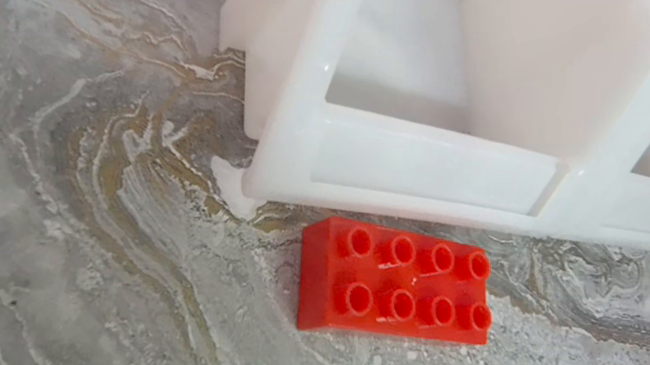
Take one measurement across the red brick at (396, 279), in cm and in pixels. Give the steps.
Real span ~ 3.1 cm
Endpoints: (392, 335), (401, 231)
Span in pixels = sqrt((401 - 392)**2 + (335 - 231)**2) = 104 px
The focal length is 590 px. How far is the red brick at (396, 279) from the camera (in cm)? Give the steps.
Depth = focal length * real span / span in pixels = 590 * 3.1 / 104 = 17.6 cm
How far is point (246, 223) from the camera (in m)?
0.18
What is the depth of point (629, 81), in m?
0.18
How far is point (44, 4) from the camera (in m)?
0.17
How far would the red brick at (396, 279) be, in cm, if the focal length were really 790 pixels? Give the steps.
Depth = focal length * real span / span in pixels = 790 * 3.1 / 104 = 23.5 cm
